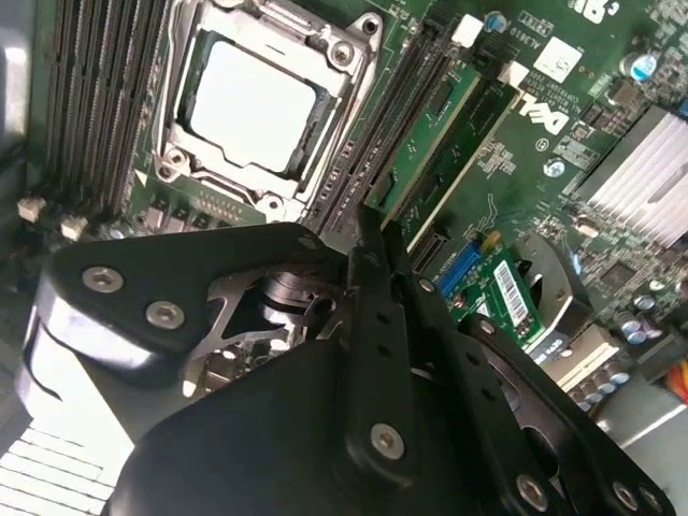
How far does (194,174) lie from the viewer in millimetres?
189

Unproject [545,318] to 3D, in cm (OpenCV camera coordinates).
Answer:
(6.6, 2.1, 13.8)

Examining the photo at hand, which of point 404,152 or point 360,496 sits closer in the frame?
point 360,496

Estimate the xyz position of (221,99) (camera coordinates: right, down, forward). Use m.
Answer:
(-0.048, -0.062, 0.168)

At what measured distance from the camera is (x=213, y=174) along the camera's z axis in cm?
18.9

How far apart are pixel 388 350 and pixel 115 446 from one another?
51mm

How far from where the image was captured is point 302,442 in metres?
0.07

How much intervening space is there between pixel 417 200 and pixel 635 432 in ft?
0.57

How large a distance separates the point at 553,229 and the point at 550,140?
4.2 cm

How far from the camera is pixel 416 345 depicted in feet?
0.36

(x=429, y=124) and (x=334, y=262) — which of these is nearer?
(x=334, y=262)

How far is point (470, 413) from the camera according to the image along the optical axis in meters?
0.08

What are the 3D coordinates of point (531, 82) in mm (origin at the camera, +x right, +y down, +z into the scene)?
(72, -66, 161)

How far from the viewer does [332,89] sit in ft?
0.54

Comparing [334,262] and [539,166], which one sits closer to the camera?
[334,262]

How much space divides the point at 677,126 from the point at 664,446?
151 mm

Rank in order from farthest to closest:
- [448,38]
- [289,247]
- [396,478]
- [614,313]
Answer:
1. [614,313]
2. [448,38]
3. [289,247]
4. [396,478]

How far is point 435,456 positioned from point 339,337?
0.03m

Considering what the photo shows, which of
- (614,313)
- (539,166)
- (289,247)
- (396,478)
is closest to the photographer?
(396,478)

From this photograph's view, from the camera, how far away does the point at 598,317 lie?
0.21m

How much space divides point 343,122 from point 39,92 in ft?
0.43

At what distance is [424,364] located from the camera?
0.10m

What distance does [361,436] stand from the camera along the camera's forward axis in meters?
0.06
